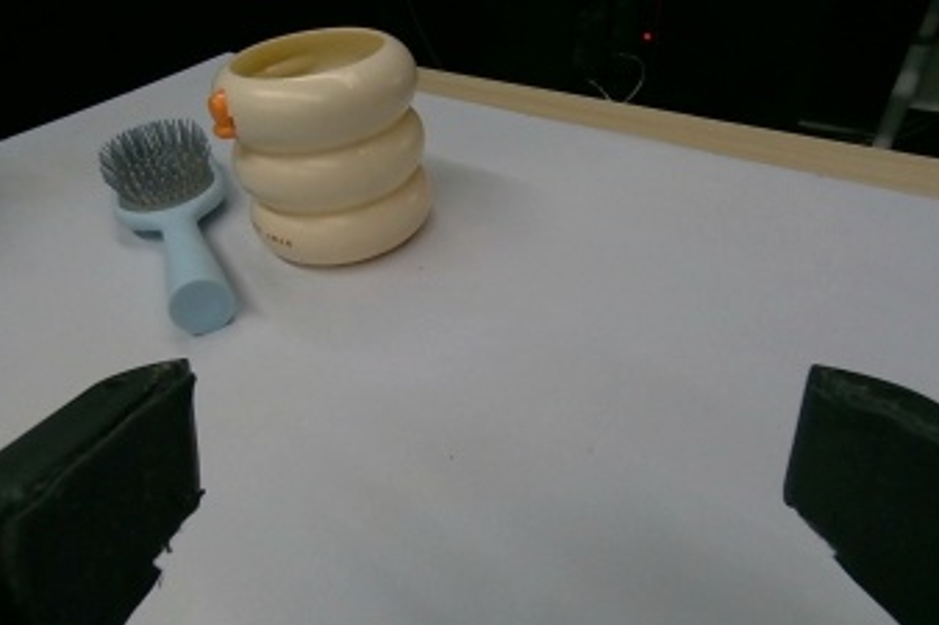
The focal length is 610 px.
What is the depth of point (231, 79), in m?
0.275
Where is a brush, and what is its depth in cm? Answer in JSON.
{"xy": [162, 173], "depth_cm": 37.5}
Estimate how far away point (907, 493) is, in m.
0.064
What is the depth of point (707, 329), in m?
0.259
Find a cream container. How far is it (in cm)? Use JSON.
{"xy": [315, 112], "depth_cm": 26.8}
